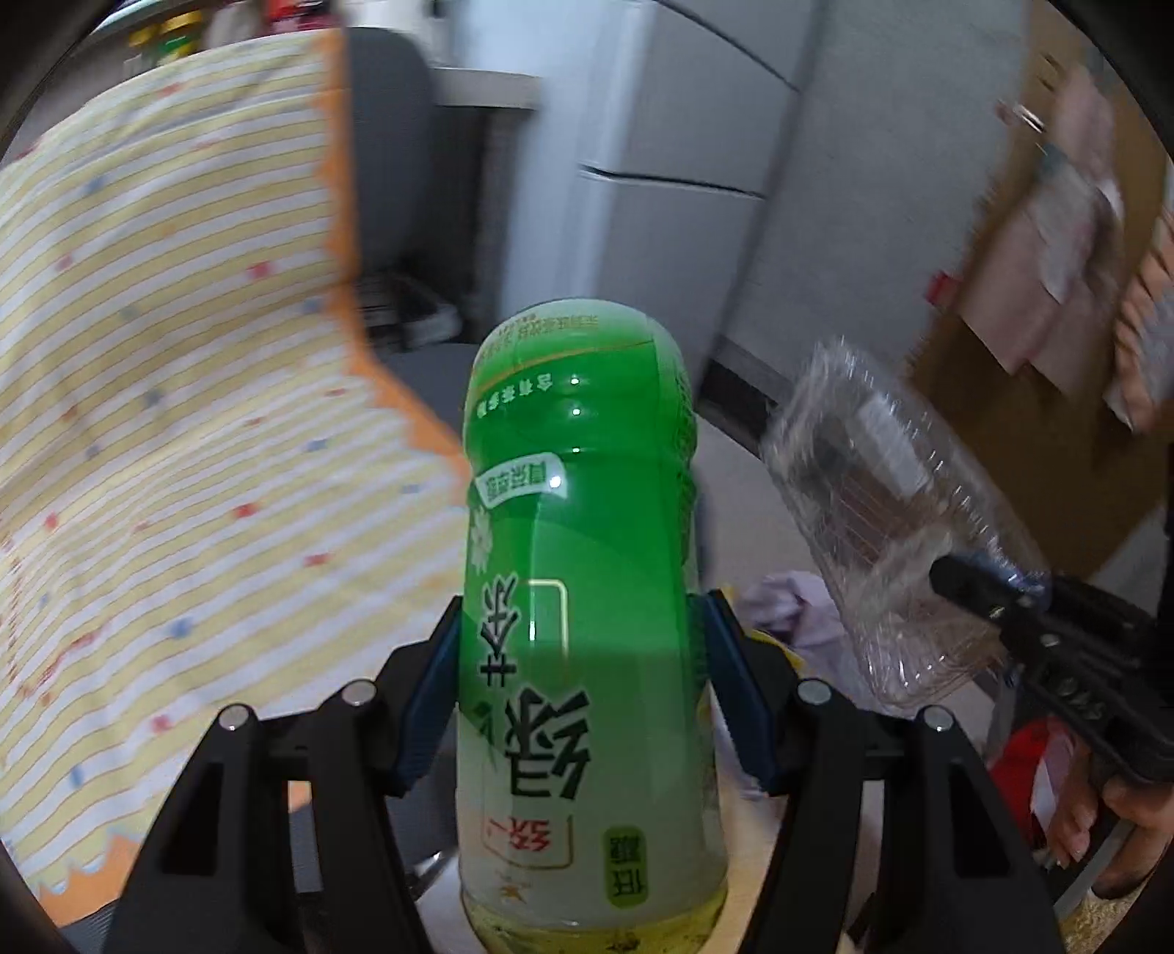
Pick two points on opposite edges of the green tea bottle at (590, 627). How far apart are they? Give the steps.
Actual size: about 5.3 cm
Endpoints: (460, 632), (701, 624)
Apparent size = sqrt((701 - 460)^2 + (632 - 624)^2) = 241 px
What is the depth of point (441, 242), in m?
0.659
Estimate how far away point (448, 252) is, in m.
0.654
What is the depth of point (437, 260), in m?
0.691
